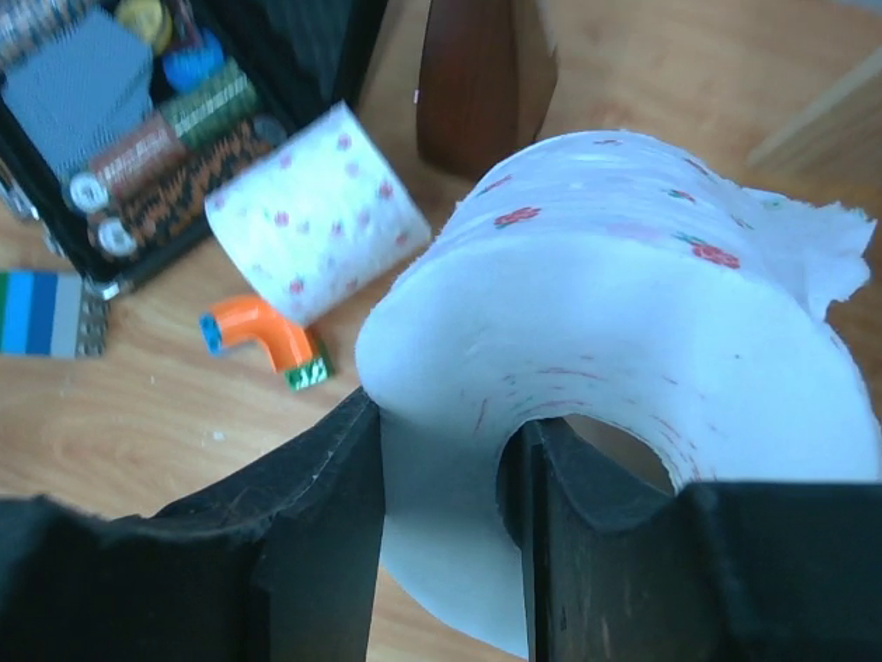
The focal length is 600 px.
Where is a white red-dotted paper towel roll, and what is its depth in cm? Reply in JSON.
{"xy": [319, 223], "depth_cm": 38.1}
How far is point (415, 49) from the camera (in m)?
0.492
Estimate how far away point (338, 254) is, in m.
0.392
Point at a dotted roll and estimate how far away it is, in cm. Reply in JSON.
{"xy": [138, 226], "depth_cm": 45.0}
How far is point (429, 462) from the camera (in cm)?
12.2
